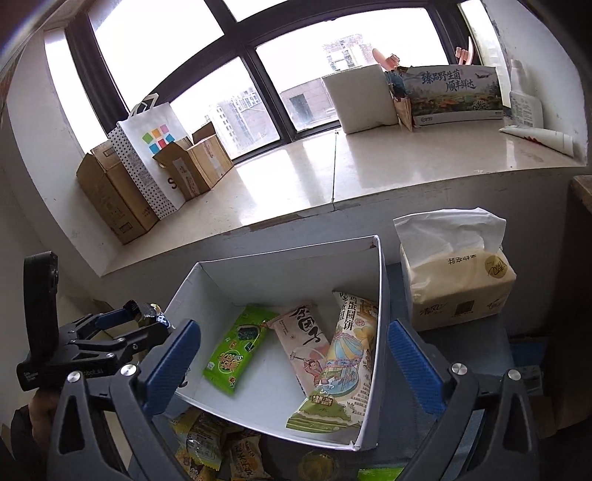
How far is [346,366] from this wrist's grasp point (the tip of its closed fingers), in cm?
9.7

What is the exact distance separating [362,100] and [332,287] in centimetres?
50.4

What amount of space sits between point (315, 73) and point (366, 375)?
2.808 ft

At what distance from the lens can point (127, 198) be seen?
0.624 metres

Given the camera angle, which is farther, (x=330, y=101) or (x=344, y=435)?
(x=330, y=101)

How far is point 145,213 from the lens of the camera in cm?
69.3

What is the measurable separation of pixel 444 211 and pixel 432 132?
33.4cm

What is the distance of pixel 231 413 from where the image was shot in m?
0.256

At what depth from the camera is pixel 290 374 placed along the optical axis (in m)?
0.273

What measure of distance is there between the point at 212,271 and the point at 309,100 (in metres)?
0.694

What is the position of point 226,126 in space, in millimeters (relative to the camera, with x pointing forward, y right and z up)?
(792, -263, 526)

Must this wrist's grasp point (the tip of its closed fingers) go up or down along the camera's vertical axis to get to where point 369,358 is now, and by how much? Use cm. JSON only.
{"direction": "down", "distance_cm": 6.2}

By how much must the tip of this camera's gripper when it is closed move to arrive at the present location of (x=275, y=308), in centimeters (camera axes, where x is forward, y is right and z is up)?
(23.4, -2.7, -4.8)

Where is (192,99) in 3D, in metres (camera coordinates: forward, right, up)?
(0.706, -0.408, 0.644)

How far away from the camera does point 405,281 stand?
259mm

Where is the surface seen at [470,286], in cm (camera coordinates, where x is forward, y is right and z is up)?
(18.1, 18.5, -3.2)

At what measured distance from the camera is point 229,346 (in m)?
0.338

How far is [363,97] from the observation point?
1.540 ft

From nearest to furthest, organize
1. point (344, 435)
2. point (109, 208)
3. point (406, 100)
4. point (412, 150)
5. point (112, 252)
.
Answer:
point (344, 435) < point (412, 150) < point (406, 100) < point (109, 208) < point (112, 252)

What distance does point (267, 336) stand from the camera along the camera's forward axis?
33.3 cm

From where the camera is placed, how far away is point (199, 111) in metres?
0.748

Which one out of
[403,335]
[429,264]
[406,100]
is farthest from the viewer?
[406,100]

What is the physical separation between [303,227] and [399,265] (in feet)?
0.554

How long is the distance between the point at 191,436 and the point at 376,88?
2.527ft

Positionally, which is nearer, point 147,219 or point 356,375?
point 356,375

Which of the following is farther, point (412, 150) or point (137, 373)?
point (412, 150)

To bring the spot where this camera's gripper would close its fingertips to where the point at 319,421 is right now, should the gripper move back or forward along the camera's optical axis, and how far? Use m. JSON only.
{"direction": "forward", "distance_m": 0.025}
